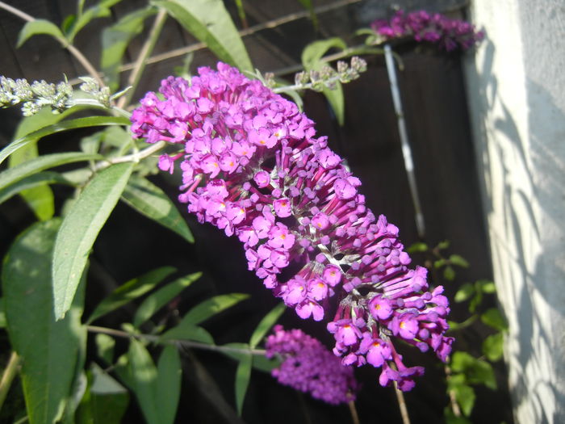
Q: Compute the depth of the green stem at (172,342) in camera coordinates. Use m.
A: 0.344 metres
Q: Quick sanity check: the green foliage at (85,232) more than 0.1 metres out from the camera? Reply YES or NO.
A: YES
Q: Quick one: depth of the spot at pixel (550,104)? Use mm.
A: 308 millimetres
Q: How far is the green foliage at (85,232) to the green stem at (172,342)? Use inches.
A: 5.6 inches
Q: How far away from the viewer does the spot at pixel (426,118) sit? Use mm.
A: 396 millimetres
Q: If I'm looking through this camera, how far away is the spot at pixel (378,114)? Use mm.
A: 390 millimetres
